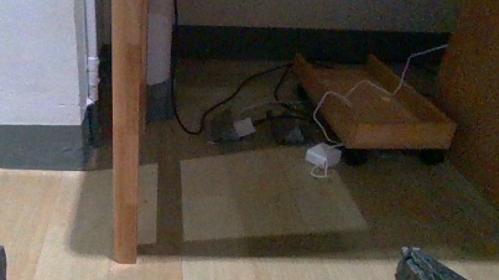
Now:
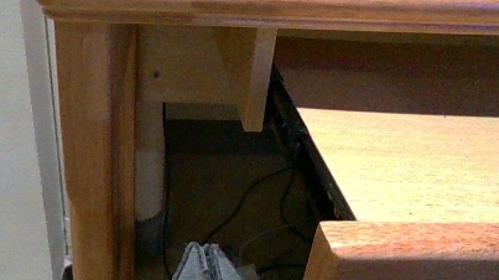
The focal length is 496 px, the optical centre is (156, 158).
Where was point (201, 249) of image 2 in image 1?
on the gripper
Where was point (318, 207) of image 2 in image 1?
moved
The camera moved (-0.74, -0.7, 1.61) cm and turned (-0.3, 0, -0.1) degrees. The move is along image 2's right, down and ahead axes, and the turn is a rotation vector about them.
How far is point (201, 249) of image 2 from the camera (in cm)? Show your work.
Match in image 1: it moves with the camera, so can't triangulate
Depth: about 9.5 cm
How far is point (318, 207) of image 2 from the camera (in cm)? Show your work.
Match in image 1: it moved, so can't triangulate
Depth: about 26.9 cm
